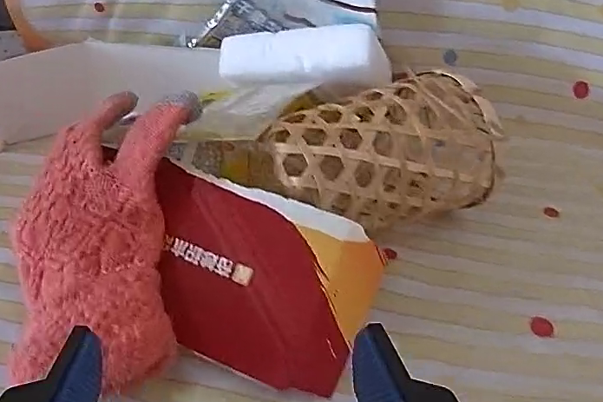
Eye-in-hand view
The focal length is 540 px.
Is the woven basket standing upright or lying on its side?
The woven basket is lying on its side.

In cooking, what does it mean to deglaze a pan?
Loosening browned bits with liquid

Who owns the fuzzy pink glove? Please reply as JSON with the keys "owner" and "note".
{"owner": null, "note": "The photo can't show who owns the glove."}

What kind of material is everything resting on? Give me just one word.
Fabric

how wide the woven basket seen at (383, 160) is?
73 millimeters

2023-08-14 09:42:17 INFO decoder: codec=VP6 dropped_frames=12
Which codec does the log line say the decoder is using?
The log line says the codec is VP6.

